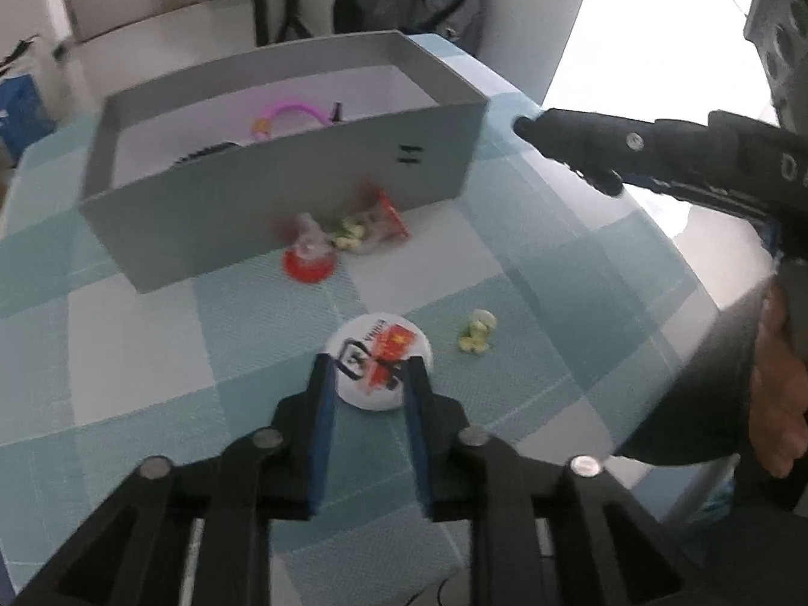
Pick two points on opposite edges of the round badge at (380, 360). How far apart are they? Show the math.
Actual size ≈ 3.7 cm
Opposite edges: (369, 314), (393, 409)
Size in pixels = √((393 − 369)² + (409 − 314)²) = 98 px
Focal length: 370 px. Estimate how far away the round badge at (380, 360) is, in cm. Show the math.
Depth = focal length × actual size / size in pixels = 370 × 3.7 / 98 = 14.0 cm
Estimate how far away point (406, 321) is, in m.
0.138
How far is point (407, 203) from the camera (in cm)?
18.8
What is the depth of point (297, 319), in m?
0.155
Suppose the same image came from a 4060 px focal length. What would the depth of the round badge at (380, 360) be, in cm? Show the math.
Depth = focal length × actual size / size in pixels = 4060 × 3.7 / 98 = 153.3 cm
